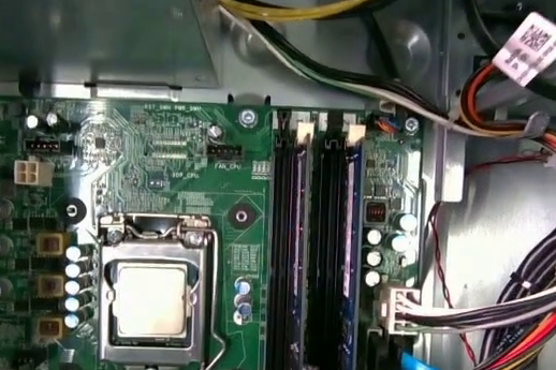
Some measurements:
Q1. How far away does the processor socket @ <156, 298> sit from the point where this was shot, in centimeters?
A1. 18.5 cm

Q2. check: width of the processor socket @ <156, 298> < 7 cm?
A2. yes

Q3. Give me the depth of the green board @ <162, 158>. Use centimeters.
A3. 18.9 cm

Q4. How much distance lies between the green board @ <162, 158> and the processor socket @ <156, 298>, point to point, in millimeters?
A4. 62 mm

